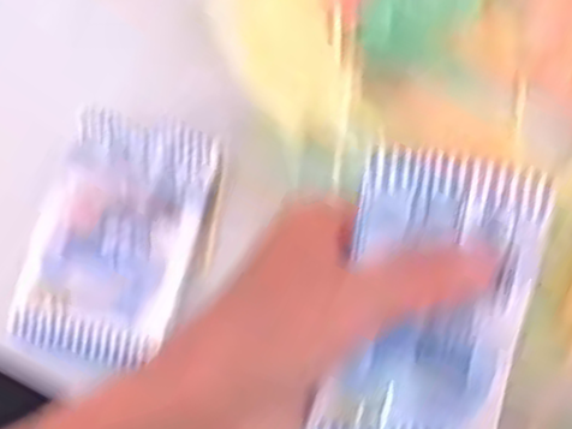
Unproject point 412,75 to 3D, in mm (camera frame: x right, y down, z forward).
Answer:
(60, -65, 450)

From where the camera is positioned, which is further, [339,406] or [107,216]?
[107,216]

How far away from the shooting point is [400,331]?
32.5cm

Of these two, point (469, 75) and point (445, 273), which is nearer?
point (445, 273)

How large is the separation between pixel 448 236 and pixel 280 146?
0.142 metres

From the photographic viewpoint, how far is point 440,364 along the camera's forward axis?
32.6cm

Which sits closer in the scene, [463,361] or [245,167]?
[463,361]

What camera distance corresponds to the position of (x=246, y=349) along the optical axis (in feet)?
1.022

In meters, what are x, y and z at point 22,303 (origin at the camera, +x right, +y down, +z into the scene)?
(-0.119, 0.040, 0.436)

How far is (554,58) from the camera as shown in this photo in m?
0.460

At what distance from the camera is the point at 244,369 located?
1.017 ft

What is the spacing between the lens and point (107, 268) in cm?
44.1

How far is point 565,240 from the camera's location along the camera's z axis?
436 millimetres

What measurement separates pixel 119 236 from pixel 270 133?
0.277ft

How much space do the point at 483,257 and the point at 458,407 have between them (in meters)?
0.054

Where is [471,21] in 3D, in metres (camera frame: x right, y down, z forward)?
(0.088, -0.092, 0.455)

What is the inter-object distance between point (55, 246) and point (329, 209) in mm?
171

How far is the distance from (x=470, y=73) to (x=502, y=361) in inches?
7.07

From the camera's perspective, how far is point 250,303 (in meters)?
0.316

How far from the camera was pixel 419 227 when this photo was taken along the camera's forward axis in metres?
0.318

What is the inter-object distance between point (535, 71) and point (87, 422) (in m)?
0.275
